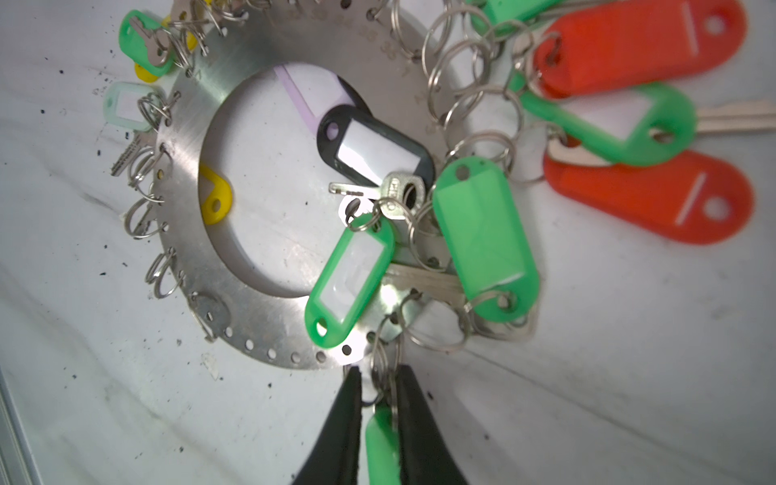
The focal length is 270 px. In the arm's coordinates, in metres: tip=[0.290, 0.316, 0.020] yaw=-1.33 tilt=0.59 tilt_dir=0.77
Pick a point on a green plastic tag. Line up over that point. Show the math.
Green plastic tag: pixel (380, 445)
Where the gripper would land: (381, 374)
Error right in the picture ~ 0.003 m
Error up in the picture ~ -0.015 m
Picture right, in the arm's axes = (cos(yaw), sin(yaw)) = (cos(-1.33), sin(-1.33)) = (0.238, -0.971)
Picture up, in the arm's axes = (-sin(yaw), cos(yaw)) = (0.971, 0.238)
Move = error right * picture right + error up * picture up = 0.003 * (0.238, -0.971) + (-0.015) * (0.971, 0.238) = (-0.014, -0.006) m
Goal = tip + move = (0.290, 0.316) + (-0.014, -0.006) = (0.276, 0.310) m
Length of the move = sqrt((-0.014)**2 + (-0.006)**2) = 0.015 m
Lined up to begin with (within 0.02 m)? 0.015 < 0.02, so yes
